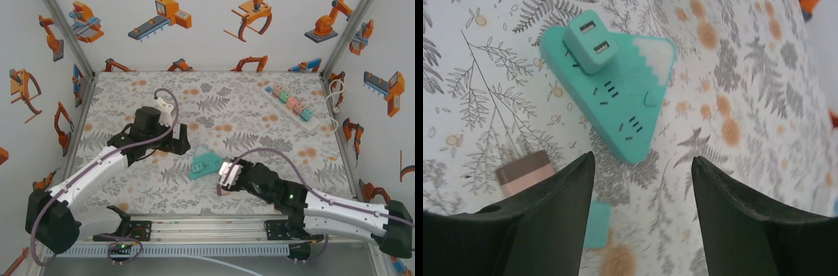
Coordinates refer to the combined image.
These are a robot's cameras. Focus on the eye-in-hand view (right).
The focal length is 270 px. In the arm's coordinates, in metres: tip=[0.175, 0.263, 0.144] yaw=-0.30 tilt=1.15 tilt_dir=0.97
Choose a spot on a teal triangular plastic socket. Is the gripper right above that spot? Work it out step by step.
Teal triangular plastic socket: pixel (624, 99)
Where the gripper would land: (565, 167)
Error right in the image ≈ 0.041 m
Error up in the image ≈ 0.066 m
Image right, in the arm's axes = (cos(yaw), sin(yaw)) = (cos(-0.30), sin(-0.30)) = (0.955, -0.296)
Image up, in the arm's axes = (-sin(yaw), cos(yaw)) = (0.296, 0.955)
Move = error right × image right + error up × image up = 0.041 × (0.955, -0.296) + 0.066 × (0.296, 0.955) = (0.059, 0.051) m
New position = tip + move = (0.175, 0.263) + (0.059, 0.051) = (0.234, 0.314) m
Length of the move = √(0.059² + 0.051²) = 0.078 m
Lined up (within 0.02 m)? 0.078 ≥ 0.02, so no
